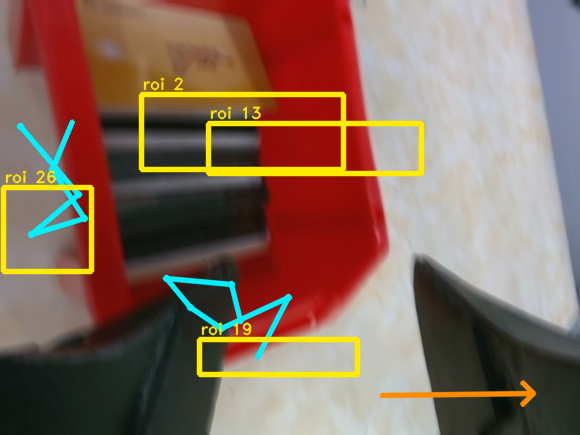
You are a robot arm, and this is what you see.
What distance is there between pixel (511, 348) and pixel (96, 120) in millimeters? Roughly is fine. approx. 117 mm
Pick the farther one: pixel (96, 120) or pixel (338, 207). pixel (338, 207)
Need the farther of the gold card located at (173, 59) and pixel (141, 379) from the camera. the gold card located at (173, 59)
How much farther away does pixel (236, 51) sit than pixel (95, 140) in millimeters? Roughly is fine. approx. 88 mm
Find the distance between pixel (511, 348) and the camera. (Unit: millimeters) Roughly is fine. approx. 69 mm
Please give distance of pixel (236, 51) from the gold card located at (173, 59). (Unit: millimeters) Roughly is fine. approx. 35 mm
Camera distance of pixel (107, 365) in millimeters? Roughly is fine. approx. 64 mm
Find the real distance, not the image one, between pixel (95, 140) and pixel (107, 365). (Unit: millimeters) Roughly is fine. approx. 71 mm
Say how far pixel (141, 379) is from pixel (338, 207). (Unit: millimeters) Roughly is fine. approx. 127 mm
